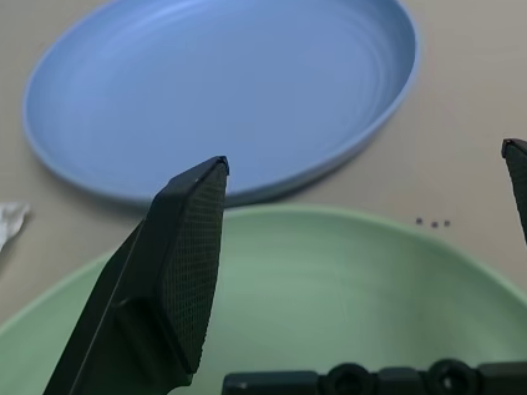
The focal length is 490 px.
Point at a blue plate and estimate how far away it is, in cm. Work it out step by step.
Position in the image: (273, 66)
Edges: (29, 83), (410, 83)
Span in the image = 410 - 29 = 381 px
Real span ≈ 18.8 cm
Distance = focal length * real span / span in the image = 490 * 18.8 / 381 = 24.2 cm
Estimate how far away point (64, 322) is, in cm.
17.2
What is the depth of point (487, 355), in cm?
15.5
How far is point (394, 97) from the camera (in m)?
0.234
